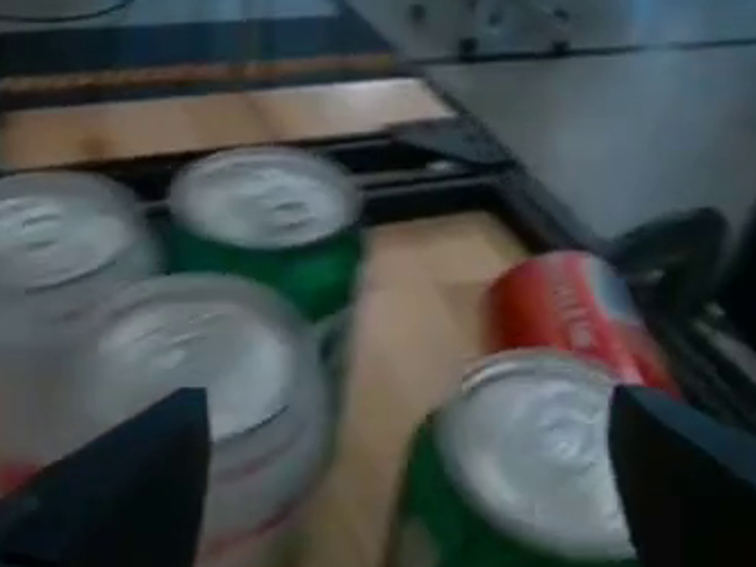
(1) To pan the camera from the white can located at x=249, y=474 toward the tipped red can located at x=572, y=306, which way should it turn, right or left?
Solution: right
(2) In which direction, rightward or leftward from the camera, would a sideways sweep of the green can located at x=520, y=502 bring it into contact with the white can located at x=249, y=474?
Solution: leftward
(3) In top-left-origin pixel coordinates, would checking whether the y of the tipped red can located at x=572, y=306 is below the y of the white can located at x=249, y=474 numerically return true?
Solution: yes
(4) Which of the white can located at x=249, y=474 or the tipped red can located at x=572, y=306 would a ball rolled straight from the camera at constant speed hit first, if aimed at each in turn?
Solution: the white can
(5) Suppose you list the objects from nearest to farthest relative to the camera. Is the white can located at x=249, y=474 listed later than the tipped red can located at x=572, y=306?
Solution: no
